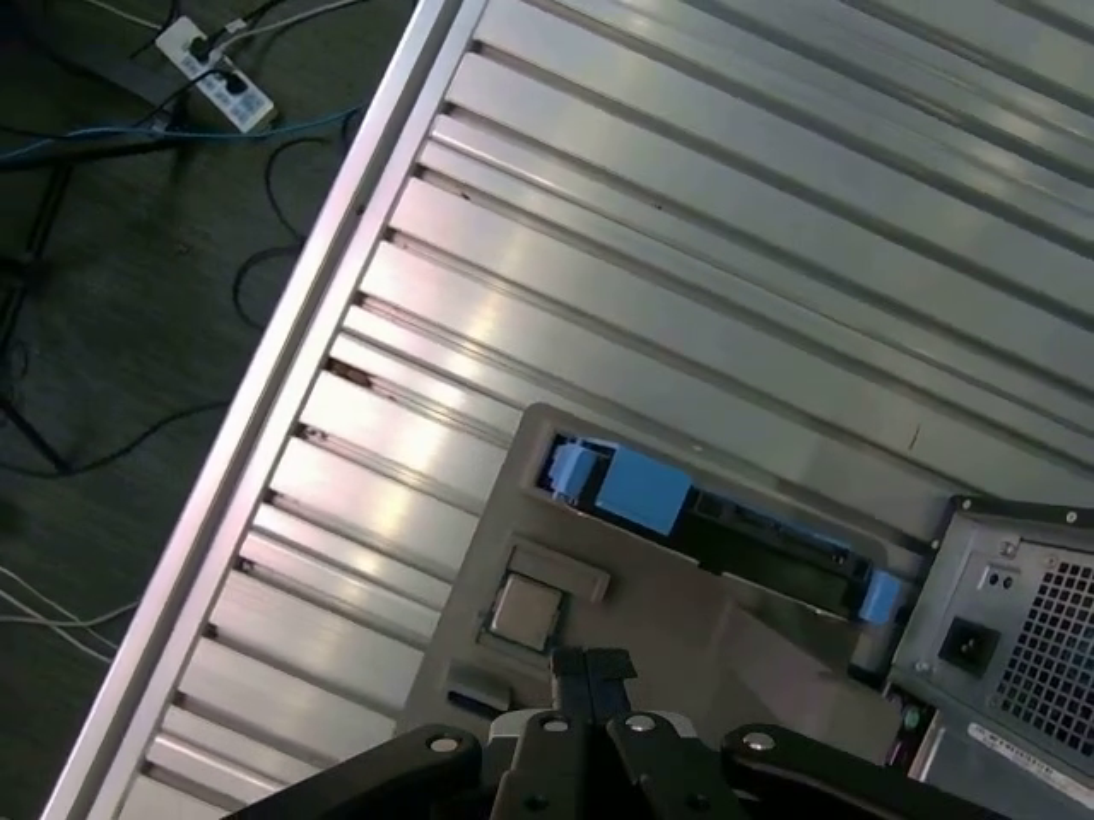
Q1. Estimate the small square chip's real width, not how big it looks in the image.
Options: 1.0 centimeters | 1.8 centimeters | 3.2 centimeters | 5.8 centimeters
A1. 3.2 centimeters

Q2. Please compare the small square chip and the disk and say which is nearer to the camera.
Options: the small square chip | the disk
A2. the disk

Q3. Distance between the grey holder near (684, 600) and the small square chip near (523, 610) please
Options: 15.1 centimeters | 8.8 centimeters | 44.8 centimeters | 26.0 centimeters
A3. 8.8 centimeters

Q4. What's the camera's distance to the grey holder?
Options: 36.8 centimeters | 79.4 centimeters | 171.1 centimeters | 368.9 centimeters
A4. 36.8 centimeters

